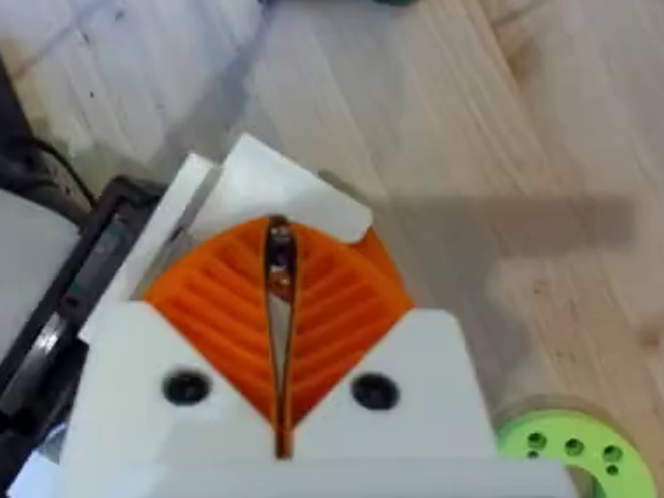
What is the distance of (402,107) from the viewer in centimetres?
36.9

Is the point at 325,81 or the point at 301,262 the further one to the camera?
the point at 325,81

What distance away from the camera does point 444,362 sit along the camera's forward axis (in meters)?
0.125

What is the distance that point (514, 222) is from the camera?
367 millimetres

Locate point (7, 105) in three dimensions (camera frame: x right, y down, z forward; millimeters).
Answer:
(-208, -92, 388)

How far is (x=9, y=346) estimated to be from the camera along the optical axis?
0.641ft

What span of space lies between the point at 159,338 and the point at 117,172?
0.293 metres

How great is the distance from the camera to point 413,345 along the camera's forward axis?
0.129 m

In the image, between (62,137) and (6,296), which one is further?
(62,137)

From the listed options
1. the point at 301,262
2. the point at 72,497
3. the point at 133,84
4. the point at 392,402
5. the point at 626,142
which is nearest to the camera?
the point at 72,497

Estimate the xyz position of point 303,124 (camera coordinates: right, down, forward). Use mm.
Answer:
(-17, -74, 377)

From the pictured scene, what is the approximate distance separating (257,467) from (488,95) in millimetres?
307

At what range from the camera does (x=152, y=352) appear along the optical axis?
0.122m

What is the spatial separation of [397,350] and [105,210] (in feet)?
0.370

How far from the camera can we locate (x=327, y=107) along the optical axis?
0.374m

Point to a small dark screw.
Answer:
(276, 259)

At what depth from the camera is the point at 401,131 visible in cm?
37.0

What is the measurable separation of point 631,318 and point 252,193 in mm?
250
